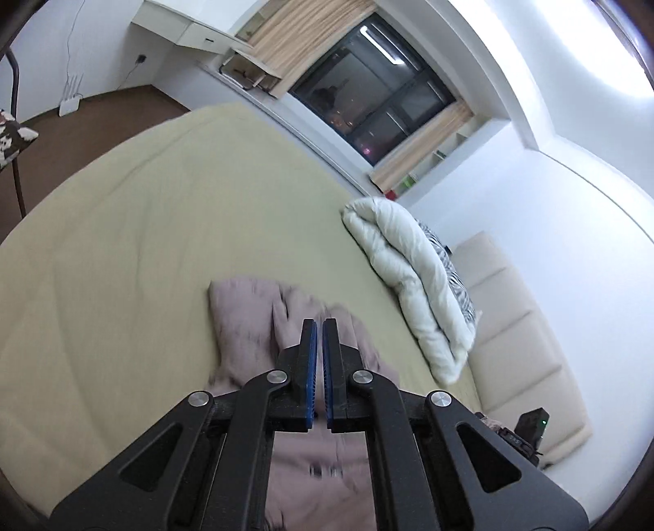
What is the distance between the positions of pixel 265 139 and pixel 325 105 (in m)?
1.722

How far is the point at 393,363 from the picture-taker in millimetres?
887

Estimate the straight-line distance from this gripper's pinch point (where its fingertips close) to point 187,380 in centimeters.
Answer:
35.0

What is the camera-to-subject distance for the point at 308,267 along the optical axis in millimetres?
863

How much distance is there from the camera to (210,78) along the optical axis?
5.144ft

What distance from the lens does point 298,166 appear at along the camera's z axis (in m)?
1.470

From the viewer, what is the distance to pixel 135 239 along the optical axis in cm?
41.9

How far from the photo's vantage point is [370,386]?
73 millimetres

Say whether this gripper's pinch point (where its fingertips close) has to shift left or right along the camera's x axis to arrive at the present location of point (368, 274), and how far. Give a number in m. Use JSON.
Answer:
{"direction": "right", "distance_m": 0.208}

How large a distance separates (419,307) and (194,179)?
1018 mm

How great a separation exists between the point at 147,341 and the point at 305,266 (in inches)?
23.04

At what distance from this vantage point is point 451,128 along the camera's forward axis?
259.4 centimetres

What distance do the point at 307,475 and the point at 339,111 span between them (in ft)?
10.618

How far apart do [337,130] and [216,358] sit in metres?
3.050

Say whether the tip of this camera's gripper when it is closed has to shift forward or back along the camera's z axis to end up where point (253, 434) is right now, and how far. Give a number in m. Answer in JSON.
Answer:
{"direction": "back", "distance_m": 0.079}

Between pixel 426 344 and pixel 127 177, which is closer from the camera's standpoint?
pixel 127 177

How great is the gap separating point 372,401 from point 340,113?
3.223 metres

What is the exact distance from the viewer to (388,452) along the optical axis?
0.155 feet

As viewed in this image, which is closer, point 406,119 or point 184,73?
point 184,73

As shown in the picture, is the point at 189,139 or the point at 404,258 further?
the point at 404,258

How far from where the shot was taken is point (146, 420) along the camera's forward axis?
0.822 ft

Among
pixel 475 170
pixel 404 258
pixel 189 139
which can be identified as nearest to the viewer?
pixel 189 139

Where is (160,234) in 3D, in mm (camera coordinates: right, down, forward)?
(-370, -71, 480)

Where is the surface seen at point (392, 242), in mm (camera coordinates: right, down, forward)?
(320, -113, 1172)

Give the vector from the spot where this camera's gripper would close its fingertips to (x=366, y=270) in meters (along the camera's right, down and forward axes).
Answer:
(0.202, -0.015, 1.093)

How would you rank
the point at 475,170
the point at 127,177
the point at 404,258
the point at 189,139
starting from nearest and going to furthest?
the point at 127,177
the point at 189,139
the point at 404,258
the point at 475,170

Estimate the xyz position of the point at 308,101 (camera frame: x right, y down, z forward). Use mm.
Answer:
(-197, -1960, 2535)
